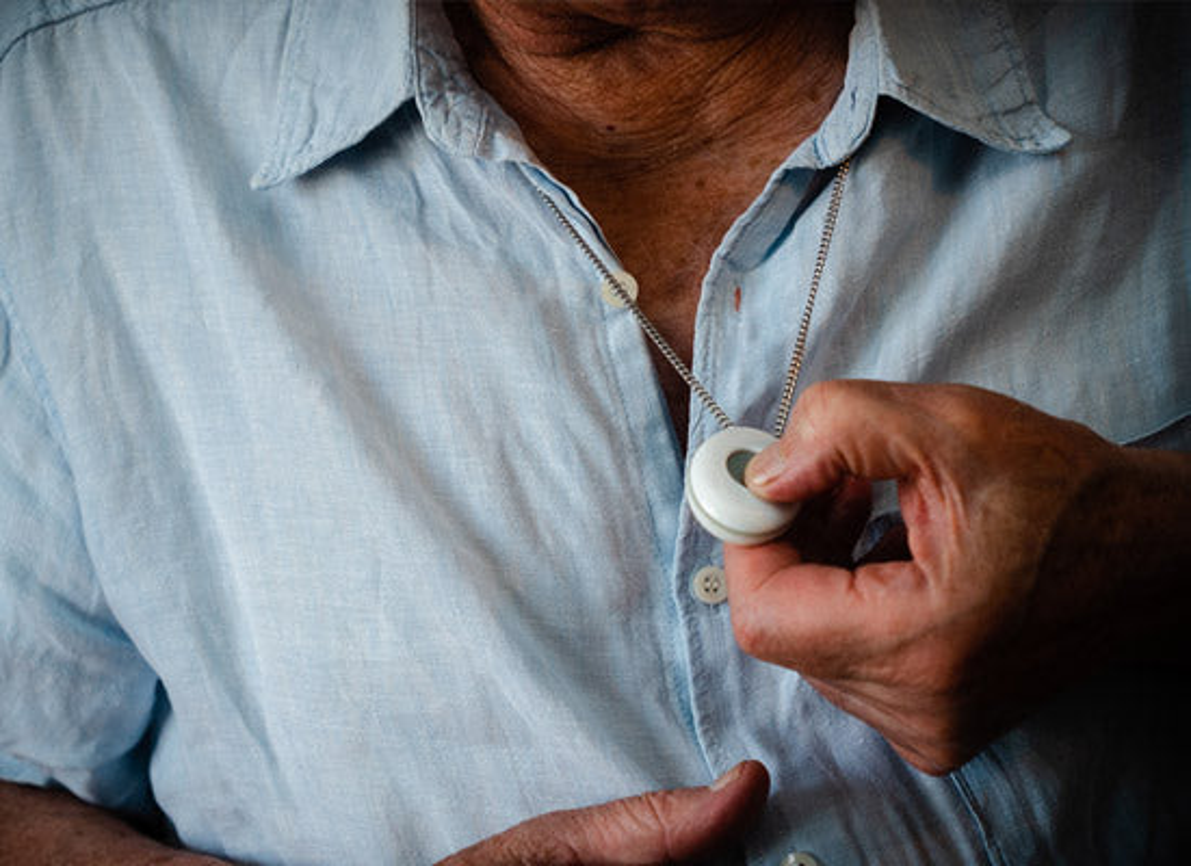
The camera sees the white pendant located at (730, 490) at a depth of 463 mm.
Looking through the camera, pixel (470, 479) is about 520 mm away.
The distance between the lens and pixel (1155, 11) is 576 mm.
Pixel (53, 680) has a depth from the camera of 543 mm.
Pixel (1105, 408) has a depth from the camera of 548 mm.
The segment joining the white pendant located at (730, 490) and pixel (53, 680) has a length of 254 mm.
